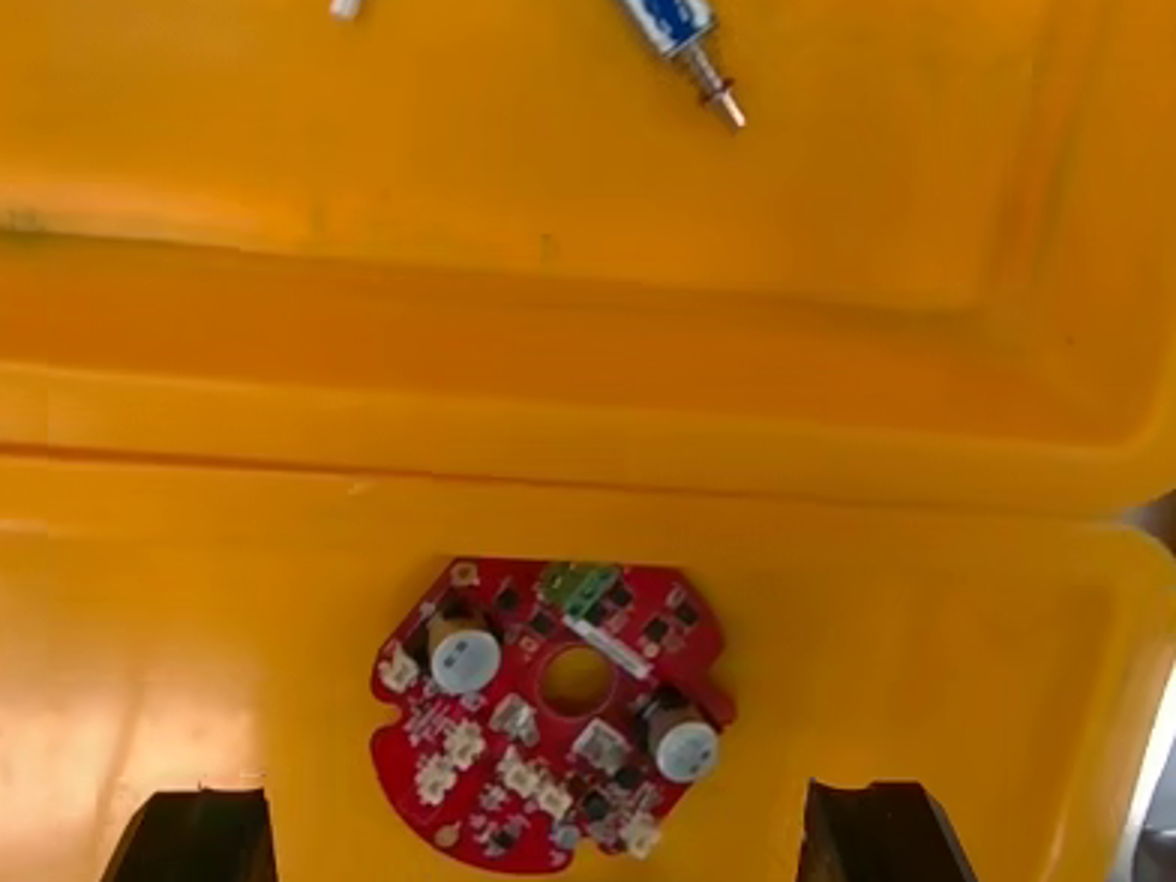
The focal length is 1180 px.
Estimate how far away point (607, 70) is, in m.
0.262
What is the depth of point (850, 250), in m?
0.281
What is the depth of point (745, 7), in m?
0.262
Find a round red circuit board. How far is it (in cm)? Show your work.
Position in the image: (529, 766)
Opposite edges: (400, 715), (733, 715)
Span in the image = 733 − 400 = 333 px
True span ≈ 8.7 cm
Depth = focal length × true span ÷ span in the image = 1180 × 8.7 ÷ 333 = 30.8 cm
